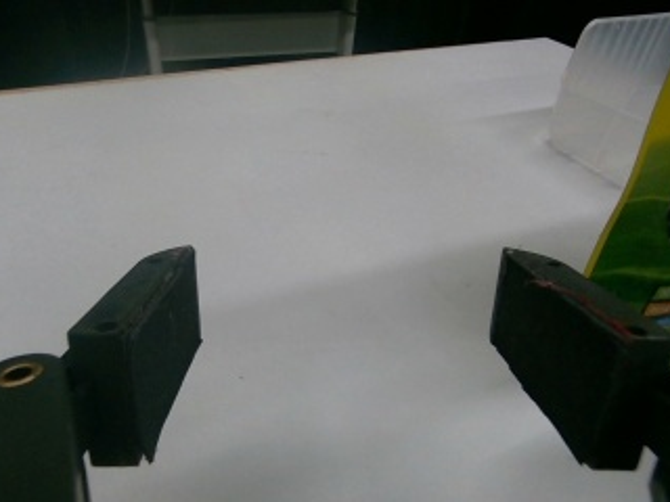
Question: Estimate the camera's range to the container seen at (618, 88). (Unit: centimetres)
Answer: Its depth is about 35.3 cm.

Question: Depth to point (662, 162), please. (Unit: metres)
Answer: Depth: 0.157 m.

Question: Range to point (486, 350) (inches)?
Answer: Its depth is about 8.8 in.

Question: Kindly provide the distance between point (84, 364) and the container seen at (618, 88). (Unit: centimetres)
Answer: About 40.5 cm, straight-line.

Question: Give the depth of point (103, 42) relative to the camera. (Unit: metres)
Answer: I'd say 1.500 m.

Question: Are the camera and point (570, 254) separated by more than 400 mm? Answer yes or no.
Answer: no

